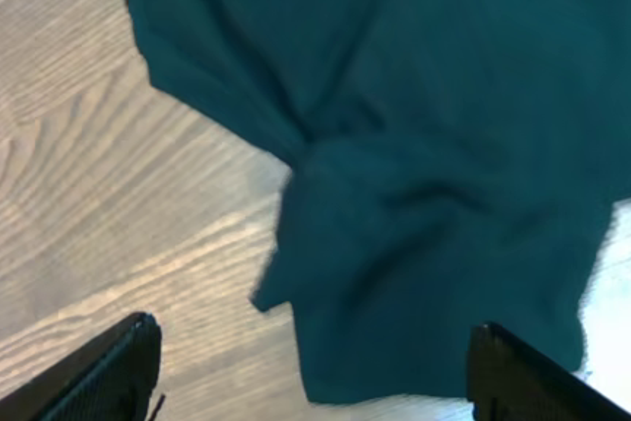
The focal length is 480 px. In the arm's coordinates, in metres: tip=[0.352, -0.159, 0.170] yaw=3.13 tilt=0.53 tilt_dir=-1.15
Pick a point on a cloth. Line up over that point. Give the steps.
Cloth: at (498, 66)
Spot straight below the gripper: (388, 238)
Offset right in the image ≈ 0.057 m
Offset up in the image ≈ 0.091 m
Image right, in the arm's axes = (cos(yaw), sin(yaw)) = (cos(3.13), sin(3.13)) = (-1.000, 0.012)
Image up, in the arm's axes = (-sin(yaw), cos(yaw)) = (-0.012, -1.000)
Move = offset right × image right + offset up × image up = 0.057 × (-1.000, 0.012) + 0.091 × (-0.012, -1.000) = (-0.058, -0.090) m
New position = tip + move = (0.352, -0.159) + (-0.058, -0.090) = (0.294, -0.249) m
Distance to move = √((-0.058)² + (-0.090)²) = 0.107 m
Lined up before moving (within 0.02 m)? 0.107 ≥ 0.02, so no
